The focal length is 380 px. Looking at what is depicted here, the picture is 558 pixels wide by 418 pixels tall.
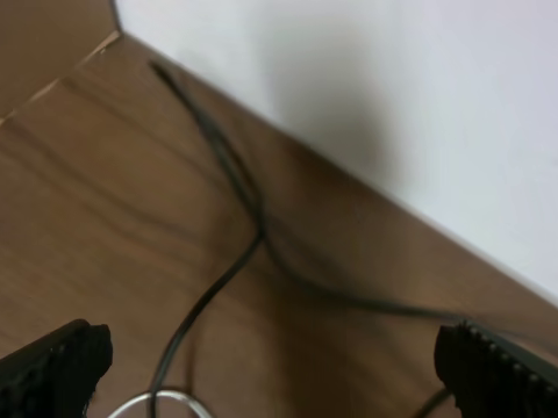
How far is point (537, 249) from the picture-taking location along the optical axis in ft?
0.95

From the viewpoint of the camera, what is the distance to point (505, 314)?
312 mm

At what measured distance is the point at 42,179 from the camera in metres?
0.29

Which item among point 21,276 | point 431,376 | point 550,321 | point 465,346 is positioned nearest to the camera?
point 465,346

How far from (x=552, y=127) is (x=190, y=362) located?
27.1 centimetres

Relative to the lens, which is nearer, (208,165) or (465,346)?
(465,346)

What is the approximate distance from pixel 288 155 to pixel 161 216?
0.12 metres

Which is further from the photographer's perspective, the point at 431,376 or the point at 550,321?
the point at 550,321

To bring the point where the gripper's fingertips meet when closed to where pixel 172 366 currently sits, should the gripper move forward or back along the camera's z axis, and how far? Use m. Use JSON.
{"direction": "forward", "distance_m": 0.161}

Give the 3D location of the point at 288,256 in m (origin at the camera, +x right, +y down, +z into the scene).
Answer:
(0.008, 0.038, 0.303)

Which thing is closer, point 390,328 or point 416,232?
point 390,328

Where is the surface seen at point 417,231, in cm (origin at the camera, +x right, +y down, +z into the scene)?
(12.1, 2.0, 33.0)

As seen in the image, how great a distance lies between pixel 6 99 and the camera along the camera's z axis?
0.977 ft

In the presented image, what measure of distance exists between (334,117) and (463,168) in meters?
0.11

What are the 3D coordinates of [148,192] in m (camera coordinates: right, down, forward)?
(-0.105, -0.014, 0.302)

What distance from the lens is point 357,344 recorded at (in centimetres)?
28.4

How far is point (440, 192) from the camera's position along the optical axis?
0.30 m

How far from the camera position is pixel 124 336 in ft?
0.85

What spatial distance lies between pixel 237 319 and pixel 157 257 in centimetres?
7.6

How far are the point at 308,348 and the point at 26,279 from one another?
207 mm

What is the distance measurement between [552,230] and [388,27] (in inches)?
7.30

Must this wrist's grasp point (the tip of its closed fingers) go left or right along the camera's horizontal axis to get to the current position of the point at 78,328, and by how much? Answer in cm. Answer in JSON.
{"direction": "left", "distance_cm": 4.7}

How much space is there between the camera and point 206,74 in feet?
1.15

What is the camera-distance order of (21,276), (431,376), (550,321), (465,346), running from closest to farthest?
(465,346)
(21,276)
(431,376)
(550,321)

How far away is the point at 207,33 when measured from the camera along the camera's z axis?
1.033ft

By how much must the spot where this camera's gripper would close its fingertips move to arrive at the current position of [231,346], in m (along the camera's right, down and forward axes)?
(-0.032, 0.064, 0.172)

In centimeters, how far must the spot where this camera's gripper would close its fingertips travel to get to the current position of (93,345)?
4.8
